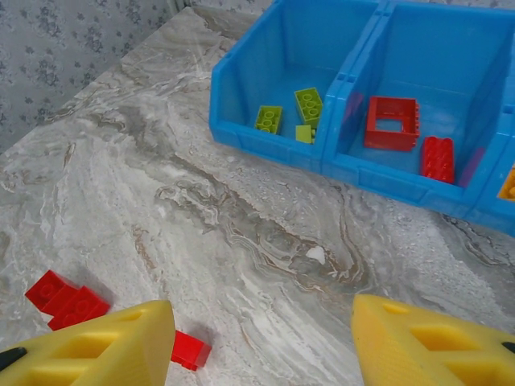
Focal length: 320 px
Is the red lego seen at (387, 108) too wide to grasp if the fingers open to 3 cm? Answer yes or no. Yes
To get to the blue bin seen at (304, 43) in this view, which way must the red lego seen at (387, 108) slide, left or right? Left
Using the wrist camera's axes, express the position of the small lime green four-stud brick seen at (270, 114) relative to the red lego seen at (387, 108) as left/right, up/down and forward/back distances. 15.7 cm left, 0.4 cm down and 1.8 cm forward
